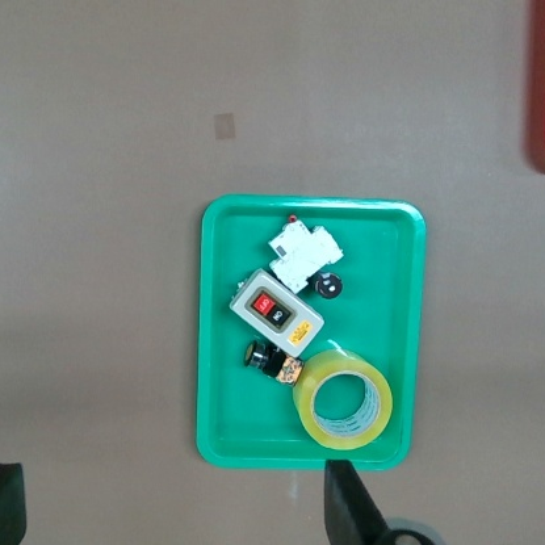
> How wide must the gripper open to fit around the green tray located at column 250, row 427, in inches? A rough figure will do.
approximately 10 inches
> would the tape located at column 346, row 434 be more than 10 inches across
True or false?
false
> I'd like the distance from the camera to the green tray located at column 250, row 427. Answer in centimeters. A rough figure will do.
approximately 65 centimeters
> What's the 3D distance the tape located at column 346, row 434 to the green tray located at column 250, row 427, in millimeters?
approximately 118 millimeters
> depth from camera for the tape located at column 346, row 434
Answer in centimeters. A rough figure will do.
approximately 61 centimeters
